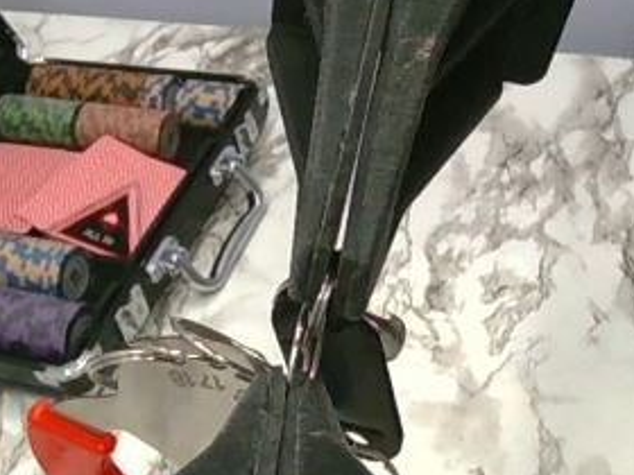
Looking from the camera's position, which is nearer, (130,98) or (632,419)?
(632,419)

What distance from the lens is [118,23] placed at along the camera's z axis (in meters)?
0.843

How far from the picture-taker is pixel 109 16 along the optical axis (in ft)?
2.987

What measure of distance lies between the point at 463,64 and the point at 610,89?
1.818 ft

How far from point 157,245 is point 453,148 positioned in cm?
38.7

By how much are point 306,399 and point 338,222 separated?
0.096 feet

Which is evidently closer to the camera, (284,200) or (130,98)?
(284,200)

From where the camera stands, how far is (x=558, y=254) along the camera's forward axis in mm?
561

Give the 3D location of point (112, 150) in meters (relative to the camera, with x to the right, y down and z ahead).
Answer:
(-0.144, -0.061, 0.630)

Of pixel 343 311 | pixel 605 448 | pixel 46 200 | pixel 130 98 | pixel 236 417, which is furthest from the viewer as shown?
pixel 130 98

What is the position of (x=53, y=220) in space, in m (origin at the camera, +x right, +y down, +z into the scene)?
(-0.175, -0.011, 0.591)

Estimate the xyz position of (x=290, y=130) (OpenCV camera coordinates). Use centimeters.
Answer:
(-0.5, -2.1, 17.5)

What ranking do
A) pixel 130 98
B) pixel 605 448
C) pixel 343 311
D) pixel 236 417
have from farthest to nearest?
pixel 130 98 > pixel 605 448 > pixel 343 311 > pixel 236 417

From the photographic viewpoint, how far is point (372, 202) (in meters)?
0.139

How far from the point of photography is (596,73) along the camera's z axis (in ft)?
2.329

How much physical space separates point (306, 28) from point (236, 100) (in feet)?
1.546

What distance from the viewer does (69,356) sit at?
0.488 meters

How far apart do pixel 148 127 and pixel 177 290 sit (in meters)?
0.135

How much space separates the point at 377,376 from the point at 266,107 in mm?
527

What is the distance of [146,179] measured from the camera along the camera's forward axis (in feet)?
2.011

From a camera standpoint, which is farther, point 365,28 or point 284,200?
point 284,200

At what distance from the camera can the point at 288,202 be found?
62.4 centimetres

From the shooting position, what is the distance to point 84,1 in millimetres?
909
